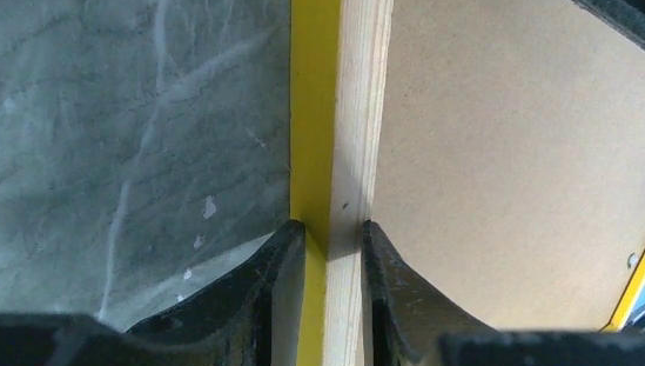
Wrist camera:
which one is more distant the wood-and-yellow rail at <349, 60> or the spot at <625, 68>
the spot at <625, 68>
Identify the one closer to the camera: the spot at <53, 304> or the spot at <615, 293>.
the spot at <53, 304>
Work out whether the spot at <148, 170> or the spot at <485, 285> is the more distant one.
the spot at <485, 285>
